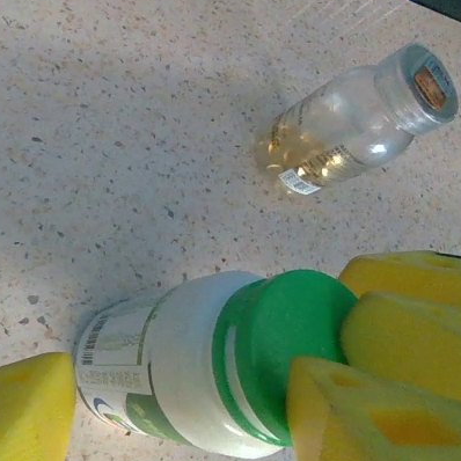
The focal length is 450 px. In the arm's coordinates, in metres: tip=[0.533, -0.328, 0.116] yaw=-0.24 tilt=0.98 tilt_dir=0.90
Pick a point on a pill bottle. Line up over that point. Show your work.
Pill bottle: at (161, 372)
Where the gripper would land: (43, 383)
Offset right in the picture ≈ 0.012 m
Offset up in the picture ≈ 0.003 m
Picture right, in the arm's axes = (cos(yaw), sin(yaw)) = (cos(-0.24), sin(-0.24)) = (0.971, -0.238)
Picture up, in the arm's axes = (-sin(yaw), cos(yaw)) = (0.238, 0.971)
Move = offset right × picture right + offset up × picture up = 0.012 × (0.971, -0.238) + 0.003 × (0.238, 0.971) = (0.012, 0.000) m
New position = tip + move = (0.533, -0.328) + (0.012, 0.000) = (0.545, -0.328) m
Distance to move = √(0.012² + 0.000²) = 0.012 m
Lined up already (within 0.02 m)? 0.012 < 0.02, so yes
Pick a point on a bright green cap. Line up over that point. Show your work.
Bright green cap: at (285, 337)
Where the gripper would land: (43, 383)
Offset right in the picture ≈ 0.023 m
Offset up in the picture ≈ 0.010 m
Picture right, in the arm's axes = (cos(yaw), sin(yaw)) = (cos(-0.24), sin(-0.24)) = (0.971, -0.238)
Picture up, in the arm's axes = (-sin(yaw), cos(yaw)) = (0.238, 0.971)
Move = offset right × picture right + offset up × picture up = 0.023 × (0.971, -0.238) + 0.010 × (0.238, 0.971) = (0.025, 0.004) m
New position = tip + move = (0.533, -0.328) + (0.025, 0.004) = (0.558, -0.324) m
Distance to move = √(0.025² + 0.004²) = 0.025 m
Lined up already (within 0.02 m)? 0.025 ≥ 0.02, so no
